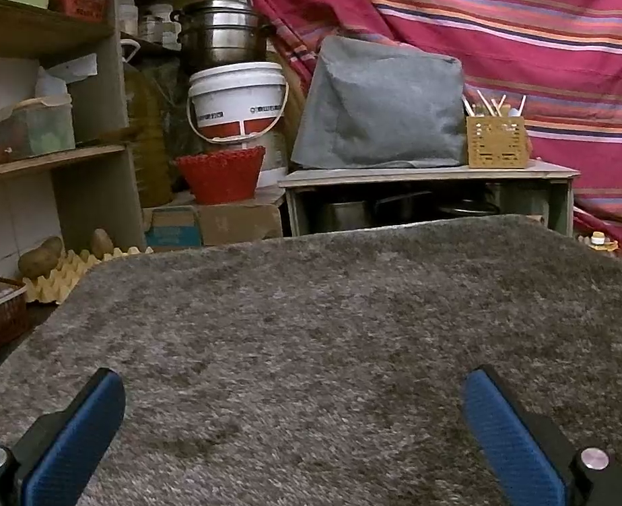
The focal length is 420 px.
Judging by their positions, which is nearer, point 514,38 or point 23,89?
point 23,89

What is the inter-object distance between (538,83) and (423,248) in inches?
40.85

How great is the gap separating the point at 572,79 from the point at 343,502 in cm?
151.4

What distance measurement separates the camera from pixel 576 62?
113.5cm

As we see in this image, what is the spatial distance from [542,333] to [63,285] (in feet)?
2.72

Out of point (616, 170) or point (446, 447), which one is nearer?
point (446, 447)

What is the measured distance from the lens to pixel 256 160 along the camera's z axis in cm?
102.0

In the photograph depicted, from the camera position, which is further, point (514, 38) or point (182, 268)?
point (514, 38)

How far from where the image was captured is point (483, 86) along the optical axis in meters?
1.21

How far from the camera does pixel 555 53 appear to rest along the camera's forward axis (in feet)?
3.74

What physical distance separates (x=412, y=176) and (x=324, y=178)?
0.695 feet

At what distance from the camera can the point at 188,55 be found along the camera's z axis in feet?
3.70

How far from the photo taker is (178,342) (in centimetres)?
37.2

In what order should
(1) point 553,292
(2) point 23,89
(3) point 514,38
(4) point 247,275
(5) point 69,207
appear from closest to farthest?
(1) point 553,292 < (4) point 247,275 < (2) point 23,89 < (5) point 69,207 < (3) point 514,38

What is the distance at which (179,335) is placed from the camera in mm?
385

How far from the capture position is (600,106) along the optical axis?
46.04 inches

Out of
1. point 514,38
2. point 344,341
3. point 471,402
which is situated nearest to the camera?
point 471,402

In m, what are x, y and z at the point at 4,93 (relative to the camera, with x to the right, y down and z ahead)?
(-0.712, -0.376, 0.725)

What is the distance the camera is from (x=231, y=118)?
1133 millimetres

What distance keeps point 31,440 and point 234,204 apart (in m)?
0.90

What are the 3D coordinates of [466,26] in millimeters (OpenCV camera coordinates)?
(514, -737, 1149)

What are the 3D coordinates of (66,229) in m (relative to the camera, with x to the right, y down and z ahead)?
(-0.654, -0.065, 0.978)

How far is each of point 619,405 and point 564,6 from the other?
4.882 ft
